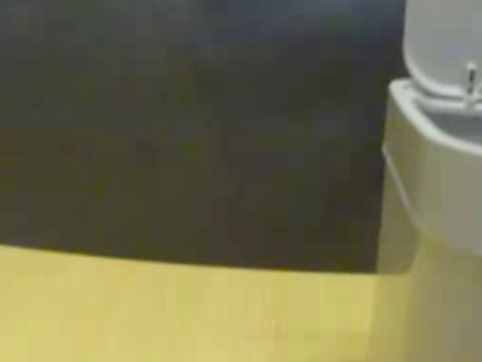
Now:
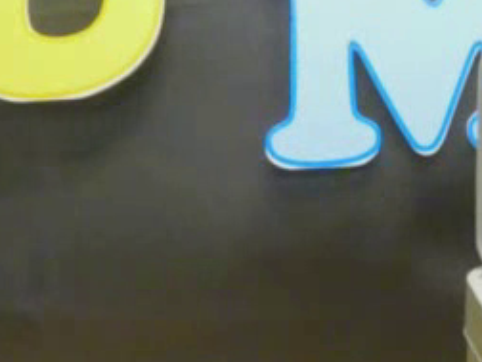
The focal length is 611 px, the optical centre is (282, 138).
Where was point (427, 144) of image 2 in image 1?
out of view
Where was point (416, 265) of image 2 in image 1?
[351, 99]
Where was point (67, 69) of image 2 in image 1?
out of view
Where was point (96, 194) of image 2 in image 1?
[28, 10]
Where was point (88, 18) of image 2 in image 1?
out of view
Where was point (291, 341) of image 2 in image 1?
[213, 170]
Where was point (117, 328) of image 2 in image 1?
[39, 150]
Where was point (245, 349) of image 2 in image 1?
[166, 176]
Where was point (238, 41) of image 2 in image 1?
out of view
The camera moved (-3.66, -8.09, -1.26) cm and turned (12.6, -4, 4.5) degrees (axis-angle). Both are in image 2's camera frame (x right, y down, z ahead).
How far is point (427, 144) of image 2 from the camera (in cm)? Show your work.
In image 1: out of view, so can't triangulate
Depth by eye ~ 74.9 cm
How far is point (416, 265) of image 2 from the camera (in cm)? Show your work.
In image 1: (351, 99)
Lens distortion: too large to triangulate
Depth by eye ~ 74.3 cm
